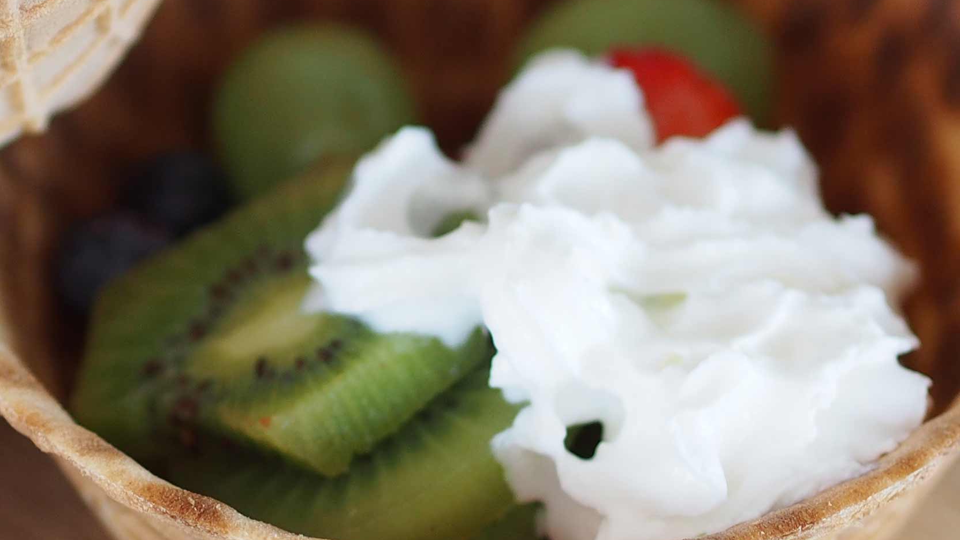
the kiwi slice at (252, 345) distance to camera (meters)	0.267
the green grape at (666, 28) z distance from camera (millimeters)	306
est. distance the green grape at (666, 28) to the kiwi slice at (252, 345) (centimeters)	6.2
